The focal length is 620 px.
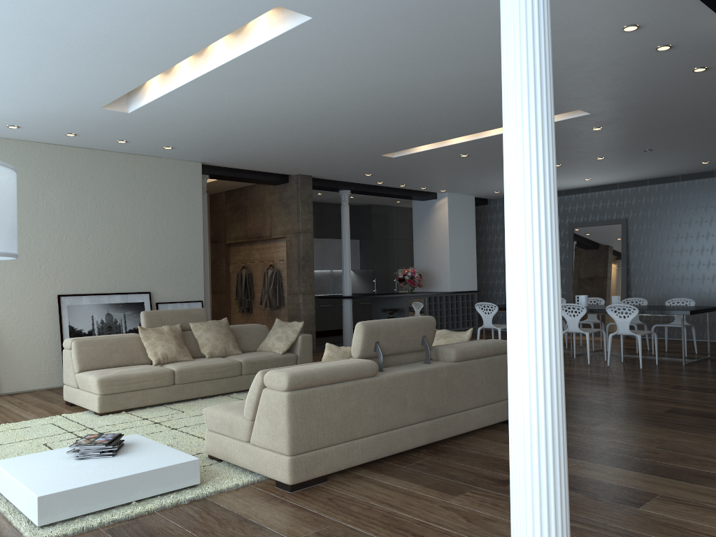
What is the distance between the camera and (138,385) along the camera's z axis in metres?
6.01

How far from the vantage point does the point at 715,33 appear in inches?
181

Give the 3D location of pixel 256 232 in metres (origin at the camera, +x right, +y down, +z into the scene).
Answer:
(-1.83, -0.65, 11.16)

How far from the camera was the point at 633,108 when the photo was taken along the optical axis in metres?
6.62

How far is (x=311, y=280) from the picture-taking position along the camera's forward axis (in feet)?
33.9

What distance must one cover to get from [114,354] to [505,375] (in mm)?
3959

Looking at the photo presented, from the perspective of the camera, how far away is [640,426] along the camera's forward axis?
5.00m

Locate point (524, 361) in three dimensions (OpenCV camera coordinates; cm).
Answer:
(53, 30, 196)

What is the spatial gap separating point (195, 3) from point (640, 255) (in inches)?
404

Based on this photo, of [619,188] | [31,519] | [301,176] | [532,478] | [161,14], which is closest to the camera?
[532,478]

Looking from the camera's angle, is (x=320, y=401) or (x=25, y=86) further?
(x=25, y=86)

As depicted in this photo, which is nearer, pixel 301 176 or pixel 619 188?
pixel 301 176

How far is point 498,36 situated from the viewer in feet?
15.0

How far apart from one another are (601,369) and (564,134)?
3044mm

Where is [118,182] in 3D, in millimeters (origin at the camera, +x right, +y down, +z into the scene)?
(-3157, -1138, 8174)

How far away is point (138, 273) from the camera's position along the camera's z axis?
8323 millimetres

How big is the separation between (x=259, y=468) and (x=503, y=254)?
11027 millimetres

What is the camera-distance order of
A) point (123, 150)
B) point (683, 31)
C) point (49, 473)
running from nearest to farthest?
point (49, 473), point (683, 31), point (123, 150)

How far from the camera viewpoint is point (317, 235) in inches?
548

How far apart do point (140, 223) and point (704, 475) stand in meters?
7.07

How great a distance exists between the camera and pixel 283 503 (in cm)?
345

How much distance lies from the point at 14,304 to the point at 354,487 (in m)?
5.46

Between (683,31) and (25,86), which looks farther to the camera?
(25,86)
